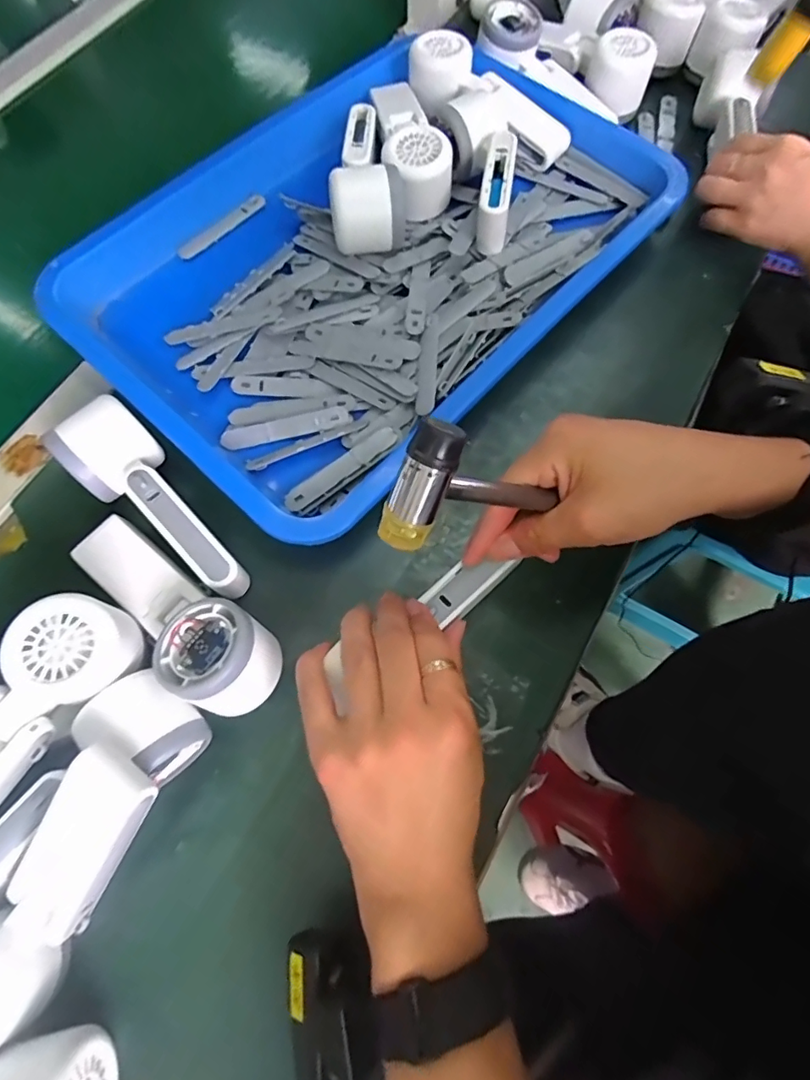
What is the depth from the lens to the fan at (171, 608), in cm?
32.7
